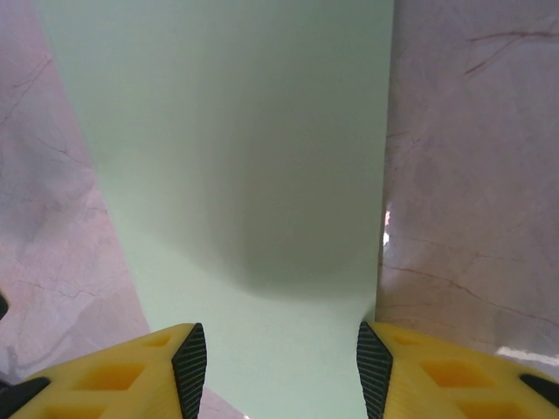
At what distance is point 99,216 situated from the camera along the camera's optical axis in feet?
0.433

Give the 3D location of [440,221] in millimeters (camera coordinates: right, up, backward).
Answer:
(36, -2, -73)

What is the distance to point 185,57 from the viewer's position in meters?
0.083

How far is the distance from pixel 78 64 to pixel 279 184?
7.0cm

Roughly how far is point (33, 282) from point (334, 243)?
0.188m

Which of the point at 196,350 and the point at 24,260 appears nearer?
the point at 196,350

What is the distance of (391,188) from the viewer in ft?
0.246

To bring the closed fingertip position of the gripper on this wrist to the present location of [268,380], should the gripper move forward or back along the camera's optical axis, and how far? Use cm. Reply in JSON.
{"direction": "forward", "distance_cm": 3.9}

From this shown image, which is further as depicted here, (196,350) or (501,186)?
(196,350)

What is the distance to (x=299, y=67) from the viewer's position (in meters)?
0.072

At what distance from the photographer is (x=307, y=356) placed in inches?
4.52

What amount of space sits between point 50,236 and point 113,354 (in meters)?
0.113

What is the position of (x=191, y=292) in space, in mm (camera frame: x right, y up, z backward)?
(-31, -30, -127)

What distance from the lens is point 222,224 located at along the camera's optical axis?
103 mm

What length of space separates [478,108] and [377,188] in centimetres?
2.5

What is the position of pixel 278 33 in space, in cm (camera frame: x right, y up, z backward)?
(0.1, 3.7, -7.1)

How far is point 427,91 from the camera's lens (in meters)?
0.063

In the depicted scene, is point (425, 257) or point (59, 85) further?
point (59, 85)

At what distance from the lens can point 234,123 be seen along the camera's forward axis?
8.5 centimetres

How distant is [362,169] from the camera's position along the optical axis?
0.249 feet

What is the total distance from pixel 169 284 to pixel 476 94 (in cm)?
11.5

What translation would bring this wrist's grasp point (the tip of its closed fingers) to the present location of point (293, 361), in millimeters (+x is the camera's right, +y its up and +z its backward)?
(5, -18, -27)

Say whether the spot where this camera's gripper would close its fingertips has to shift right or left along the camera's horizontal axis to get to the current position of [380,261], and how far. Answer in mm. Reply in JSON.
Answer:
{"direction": "right", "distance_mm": 24}

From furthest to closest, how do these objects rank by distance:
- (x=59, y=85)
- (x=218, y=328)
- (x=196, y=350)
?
(x=218, y=328)
(x=59, y=85)
(x=196, y=350)

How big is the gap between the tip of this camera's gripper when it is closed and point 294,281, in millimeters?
17

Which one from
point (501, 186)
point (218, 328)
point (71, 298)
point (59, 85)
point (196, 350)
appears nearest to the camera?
point (501, 186)
